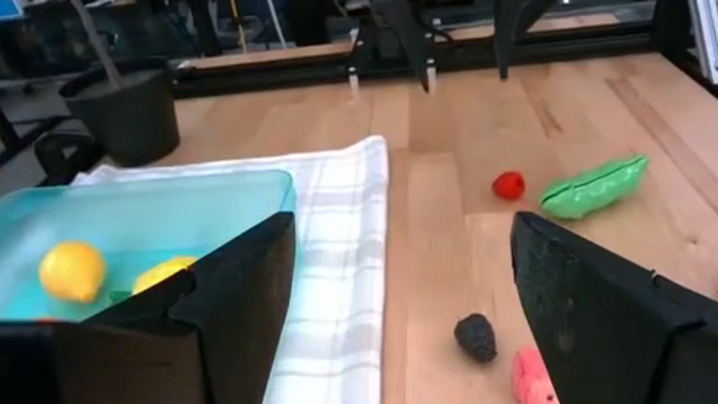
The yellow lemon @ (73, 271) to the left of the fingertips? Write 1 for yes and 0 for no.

1

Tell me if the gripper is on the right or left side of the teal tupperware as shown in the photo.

Right

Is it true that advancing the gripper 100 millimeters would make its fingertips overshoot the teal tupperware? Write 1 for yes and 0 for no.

0

